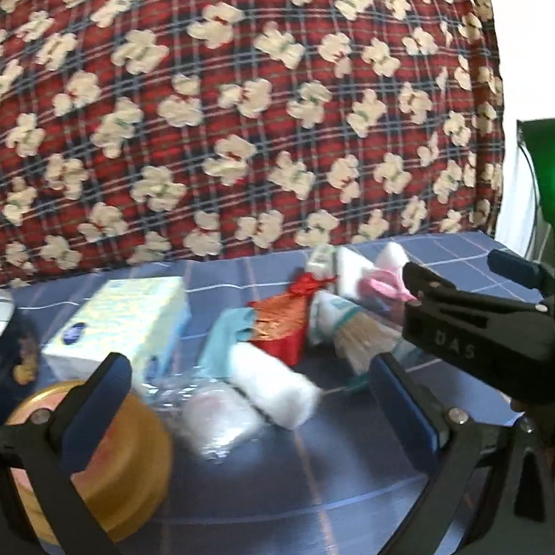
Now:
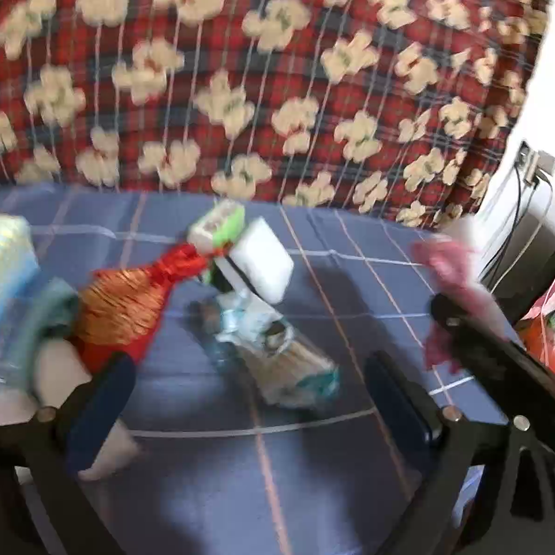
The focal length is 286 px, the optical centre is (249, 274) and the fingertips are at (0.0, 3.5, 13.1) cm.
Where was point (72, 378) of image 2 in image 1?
[265, 360]
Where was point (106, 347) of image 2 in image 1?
[278, 340]
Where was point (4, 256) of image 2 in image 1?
[172, 301]
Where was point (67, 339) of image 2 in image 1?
[248, 341]
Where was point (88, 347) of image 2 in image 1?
[265, 343]
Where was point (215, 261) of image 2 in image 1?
[327, 284]
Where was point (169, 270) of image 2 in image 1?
[301, 291]
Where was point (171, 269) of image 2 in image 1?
[302, 290]
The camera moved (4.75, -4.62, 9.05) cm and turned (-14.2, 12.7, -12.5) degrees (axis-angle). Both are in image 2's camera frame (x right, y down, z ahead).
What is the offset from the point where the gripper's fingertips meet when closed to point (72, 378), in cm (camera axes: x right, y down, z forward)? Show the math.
Match in image 1: (265, 360)
Lens distortion: too large to triangulate
Estimated depth ≈ 11.9 cm
Right of the camera ≈ -9.0 cm
Down from the camera ≈ 5.3 cm
From the fingertips = (right, down, depth) - fingertips = (-9.0, 5.3, 11.9) - (0.0, 3.5, 13.1) = (-9.0, 1.8, -1.2) cm
Between the fingers? no
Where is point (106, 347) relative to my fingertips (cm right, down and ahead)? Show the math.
Match in image 1: (278, 340)
Lens distortion: too large to triangulate
Estimated depth ≈ 14.2 cm
Right of the camera ≈ -8.0 cm
Down from the camera ≈ 4.1 cm
From the fingertips = (right, down, depth) - fingertips = (-8.0, 4.1, 14.2) - (0.0, 3.5, 13.1) = (-8.0, 0.6, 1.1) cm
Between the fingers? no
